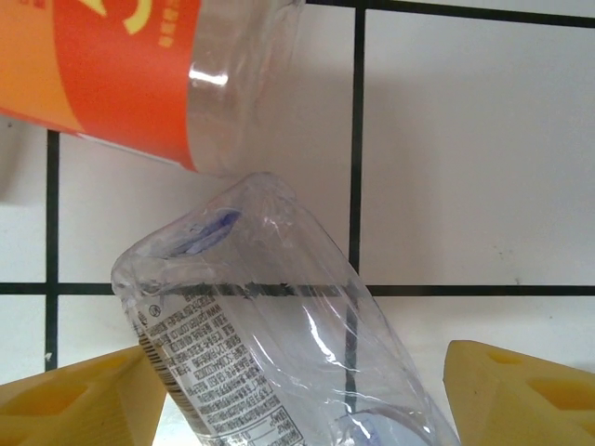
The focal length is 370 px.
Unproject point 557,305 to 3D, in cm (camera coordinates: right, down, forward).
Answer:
(9.8, 3.0, 13.7)

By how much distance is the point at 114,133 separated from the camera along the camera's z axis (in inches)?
2.79

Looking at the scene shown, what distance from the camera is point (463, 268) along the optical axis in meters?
0.13

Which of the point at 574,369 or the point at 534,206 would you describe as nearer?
the point at 574,369

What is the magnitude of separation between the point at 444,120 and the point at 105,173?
11.7cm

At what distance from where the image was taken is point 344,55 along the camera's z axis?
126mm

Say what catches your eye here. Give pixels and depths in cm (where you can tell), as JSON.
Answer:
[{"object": "creased clear bottle", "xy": [280, 345]}, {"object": "orange-label bottle", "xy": [122, 75], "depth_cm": 6.0}]

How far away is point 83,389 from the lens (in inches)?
2.69

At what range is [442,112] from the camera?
5.13 inches

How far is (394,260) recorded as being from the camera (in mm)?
130

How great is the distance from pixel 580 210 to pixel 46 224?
0.618 feet

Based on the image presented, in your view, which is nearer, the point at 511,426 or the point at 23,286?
the point at 511,426

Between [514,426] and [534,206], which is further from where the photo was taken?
[534,206]

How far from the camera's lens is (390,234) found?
0.13 metres

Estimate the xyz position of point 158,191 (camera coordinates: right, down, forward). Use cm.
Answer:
(-4.6, -1.2, 12.1)

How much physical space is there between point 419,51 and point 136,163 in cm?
10.5

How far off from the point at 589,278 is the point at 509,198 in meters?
0.04

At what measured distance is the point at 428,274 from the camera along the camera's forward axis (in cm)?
13.1
